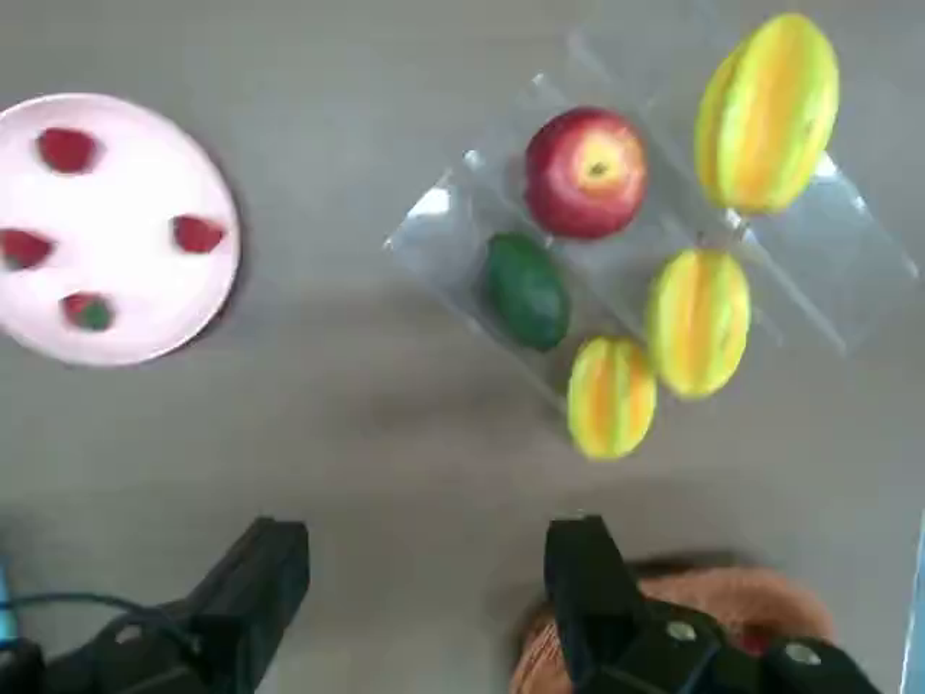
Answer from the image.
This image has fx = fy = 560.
Is the green fruit at (525,292) wider than 5 in across? (yes/no)
Answer: No.
Given a 2 in finger opening, is the red apple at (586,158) too wide? (yes/no)
Answer: Yes.
Is the red apple down or up from the green fruit at (525,292) as it appears in the image?
Answer: Up.
